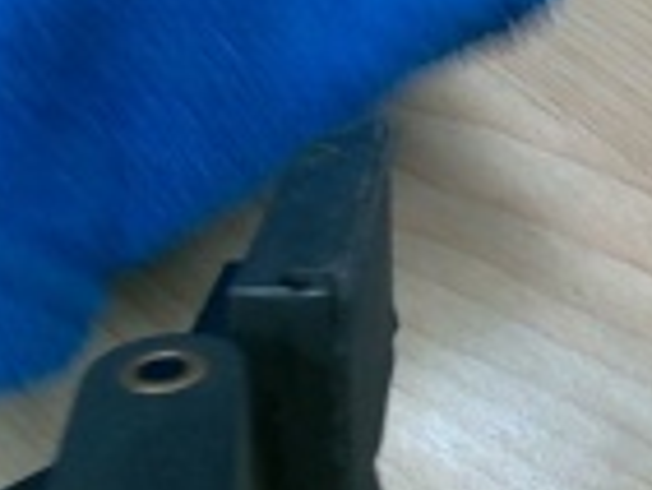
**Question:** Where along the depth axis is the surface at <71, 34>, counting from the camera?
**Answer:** 12.0 centimeters

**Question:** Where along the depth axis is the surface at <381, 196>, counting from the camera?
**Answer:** 8.9 centimeters

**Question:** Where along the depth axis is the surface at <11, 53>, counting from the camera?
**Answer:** 11.9 centimeters

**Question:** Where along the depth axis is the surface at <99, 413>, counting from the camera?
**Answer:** 6.8 centimeters

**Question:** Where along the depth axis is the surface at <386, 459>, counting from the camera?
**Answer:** 14.8 centimeters

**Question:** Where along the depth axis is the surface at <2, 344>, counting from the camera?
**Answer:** 12.5 centimeters

